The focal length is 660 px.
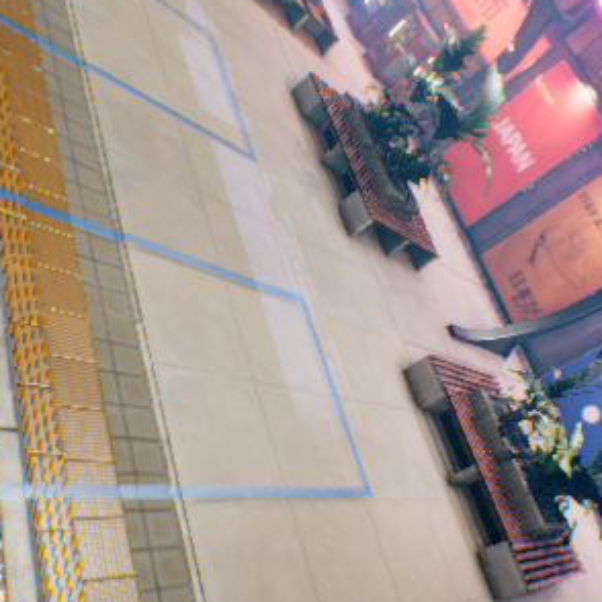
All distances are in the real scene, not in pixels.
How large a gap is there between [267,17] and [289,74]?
1.99 meters

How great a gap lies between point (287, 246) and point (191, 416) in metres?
4.38

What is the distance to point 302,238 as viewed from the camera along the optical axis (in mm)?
11040

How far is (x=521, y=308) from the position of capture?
1728 centimetres

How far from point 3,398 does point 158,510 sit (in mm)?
1639

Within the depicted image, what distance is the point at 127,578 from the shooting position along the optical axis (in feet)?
16.8

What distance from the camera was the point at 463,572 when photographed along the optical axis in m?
9.03

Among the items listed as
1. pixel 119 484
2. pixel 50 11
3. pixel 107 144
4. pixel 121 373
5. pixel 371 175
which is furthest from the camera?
pixel 371 175

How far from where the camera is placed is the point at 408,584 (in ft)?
25.8

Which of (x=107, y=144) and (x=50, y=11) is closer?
(x=107, y=144)

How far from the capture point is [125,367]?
6.45 metres

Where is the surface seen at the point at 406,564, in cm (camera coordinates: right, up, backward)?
(136, -341, -808)

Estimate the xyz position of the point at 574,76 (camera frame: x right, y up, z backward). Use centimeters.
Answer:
(729, 583, -1798)

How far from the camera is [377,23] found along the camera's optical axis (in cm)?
2186

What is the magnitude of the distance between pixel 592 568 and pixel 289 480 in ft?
29.8

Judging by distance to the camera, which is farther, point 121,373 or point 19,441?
point 121,373

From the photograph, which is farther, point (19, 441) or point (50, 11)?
point (50, 11)

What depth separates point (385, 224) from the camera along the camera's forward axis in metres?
12.7

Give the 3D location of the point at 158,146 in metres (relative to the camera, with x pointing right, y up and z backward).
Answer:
(-1.92, 2.03, -9.20)

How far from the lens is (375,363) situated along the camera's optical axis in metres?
10.6

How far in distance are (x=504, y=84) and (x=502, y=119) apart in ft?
3.19

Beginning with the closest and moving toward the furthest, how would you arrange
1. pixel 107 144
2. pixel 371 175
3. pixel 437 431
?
pixel 107 144 < pixel 437 431 < pixel 371 175

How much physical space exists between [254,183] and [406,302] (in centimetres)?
411
